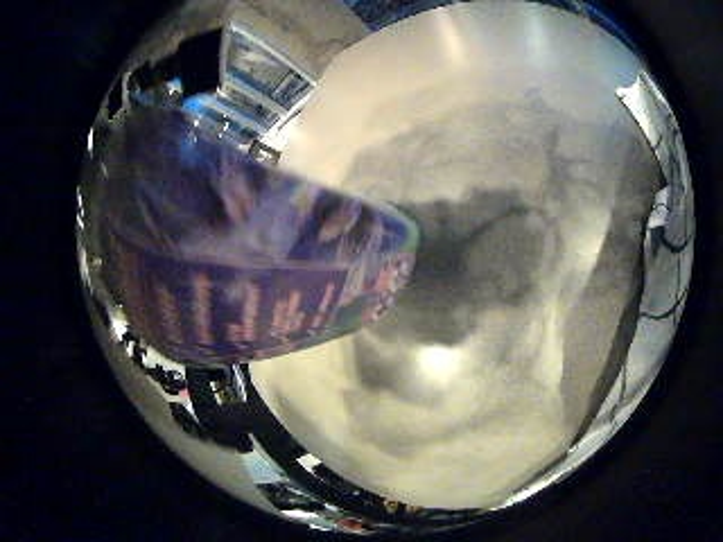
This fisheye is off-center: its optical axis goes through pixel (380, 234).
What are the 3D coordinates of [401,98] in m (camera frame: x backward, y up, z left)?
(-0.161, 0.143, -0.018)

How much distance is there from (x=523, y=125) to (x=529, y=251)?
0.294 feet

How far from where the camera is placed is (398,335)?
9.8 centimetres

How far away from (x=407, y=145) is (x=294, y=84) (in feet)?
10.919

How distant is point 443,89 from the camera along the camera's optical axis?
0.133m

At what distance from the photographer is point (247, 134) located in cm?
278.1

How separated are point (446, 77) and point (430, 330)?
0.226 metres

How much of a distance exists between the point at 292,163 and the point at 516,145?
1.036 ft

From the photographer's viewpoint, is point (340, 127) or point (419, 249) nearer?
point (419, 249)

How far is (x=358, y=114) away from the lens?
7.76 inches

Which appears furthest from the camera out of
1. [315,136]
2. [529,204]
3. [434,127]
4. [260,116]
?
[260,116]

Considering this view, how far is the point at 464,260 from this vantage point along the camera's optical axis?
9.1 centimetres

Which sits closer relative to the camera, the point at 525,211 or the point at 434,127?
the point at 525,211

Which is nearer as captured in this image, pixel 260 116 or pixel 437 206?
pixel 437 206

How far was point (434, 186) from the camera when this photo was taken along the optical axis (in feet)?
0.375

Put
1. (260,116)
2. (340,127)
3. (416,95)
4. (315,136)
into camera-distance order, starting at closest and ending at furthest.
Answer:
(416,95) < (340,127) < (315,136) < (260,116)

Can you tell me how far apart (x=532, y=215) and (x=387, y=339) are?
118 mm

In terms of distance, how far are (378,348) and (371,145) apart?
0.587ft

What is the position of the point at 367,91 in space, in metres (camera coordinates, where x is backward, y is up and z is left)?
(-0.204, 0.194, 0.025)

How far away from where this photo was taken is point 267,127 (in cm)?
254.0

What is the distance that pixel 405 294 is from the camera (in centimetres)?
10.4

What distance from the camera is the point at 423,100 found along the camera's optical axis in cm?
14.2

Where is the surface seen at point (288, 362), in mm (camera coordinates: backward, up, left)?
(-150, -165, 116)
